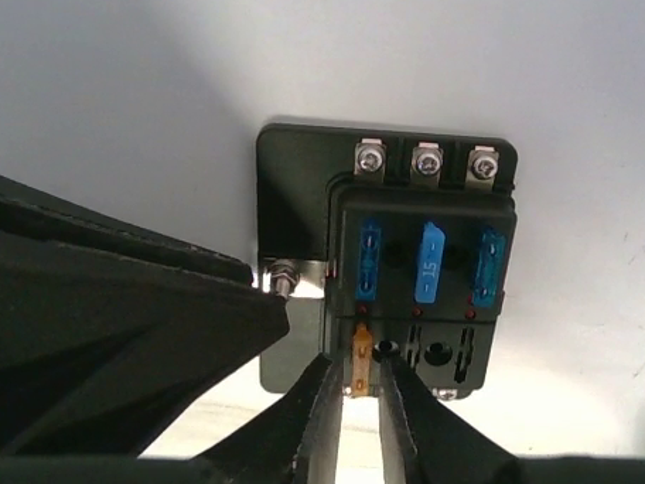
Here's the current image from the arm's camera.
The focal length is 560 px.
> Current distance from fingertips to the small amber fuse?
0.2 inches
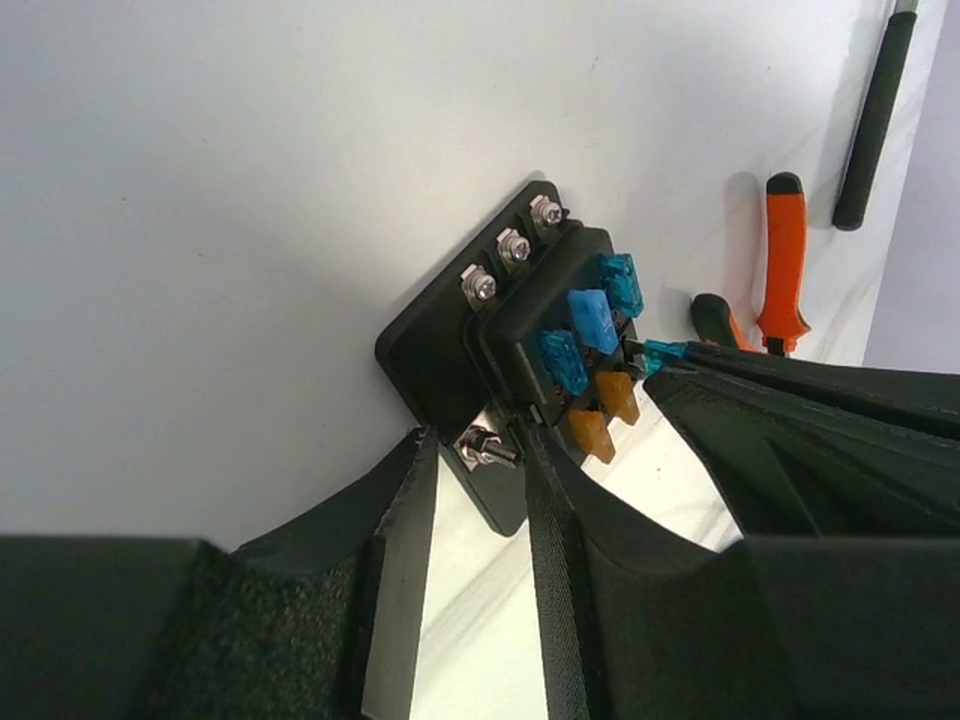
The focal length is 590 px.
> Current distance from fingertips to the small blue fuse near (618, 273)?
2.4 inches
